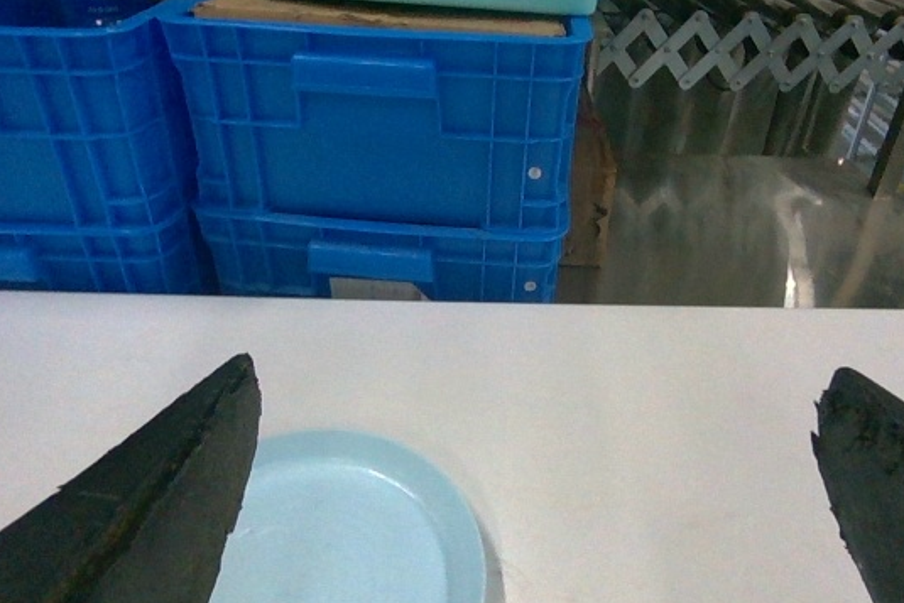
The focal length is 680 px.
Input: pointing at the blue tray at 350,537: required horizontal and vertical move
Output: Left 7.7 cm / down 24.9 cm.
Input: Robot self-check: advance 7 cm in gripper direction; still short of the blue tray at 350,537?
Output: Yes.
